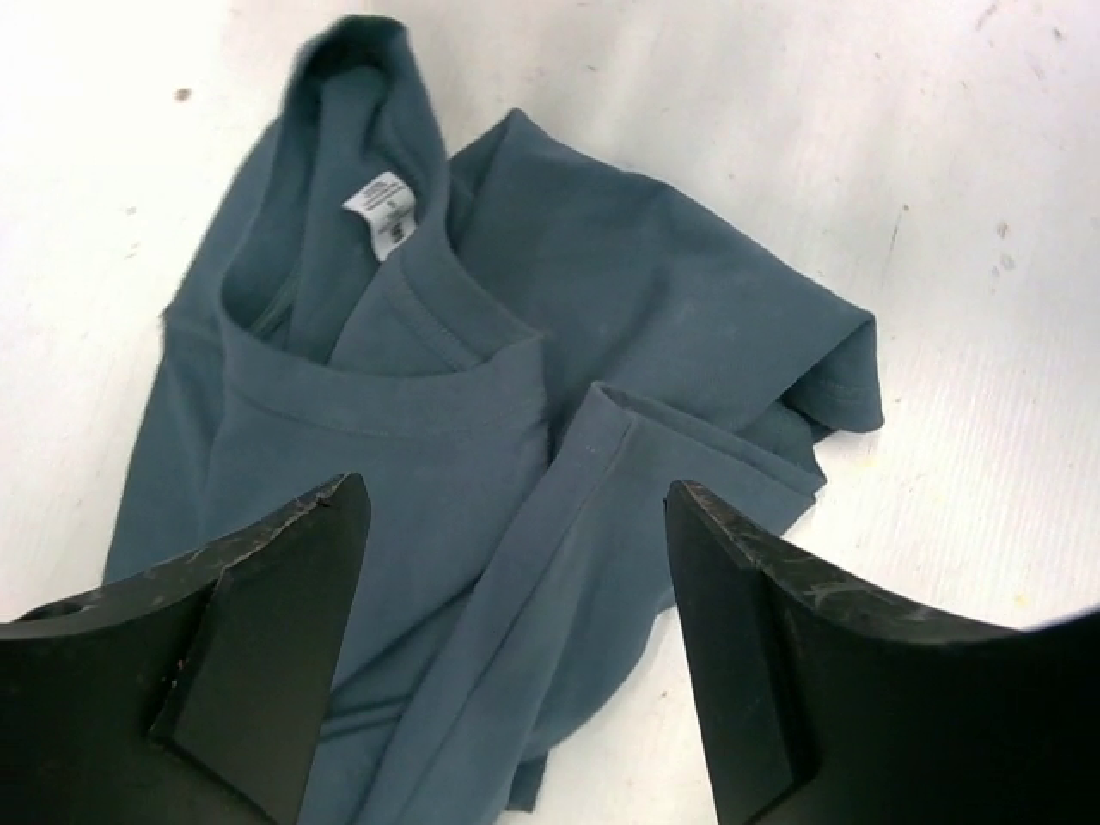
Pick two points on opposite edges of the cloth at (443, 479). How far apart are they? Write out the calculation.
True size ≈ 24.0 cm
Opposite edges: (166, 312), (659, 610)
Size in pixels = √((659 − 166)² + (610 − 312)²) = 576 px
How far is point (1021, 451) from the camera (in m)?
0.310
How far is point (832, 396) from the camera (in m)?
0.272
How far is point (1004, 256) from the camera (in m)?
0.314
